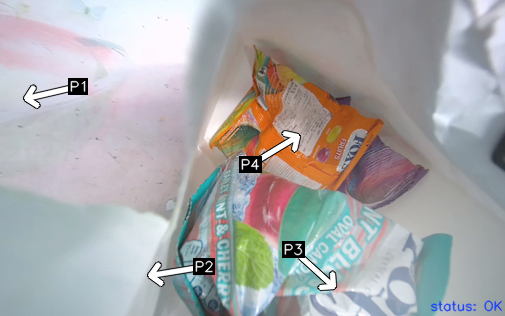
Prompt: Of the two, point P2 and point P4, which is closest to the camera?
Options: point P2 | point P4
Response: point P2

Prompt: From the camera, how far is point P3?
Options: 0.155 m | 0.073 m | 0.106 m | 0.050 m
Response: 0.073 m

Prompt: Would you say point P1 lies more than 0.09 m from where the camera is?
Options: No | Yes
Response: Yes

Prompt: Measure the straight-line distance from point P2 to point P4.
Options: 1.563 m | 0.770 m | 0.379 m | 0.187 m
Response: 0.187 m

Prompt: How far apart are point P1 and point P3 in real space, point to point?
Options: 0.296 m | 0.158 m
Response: 0.296 m

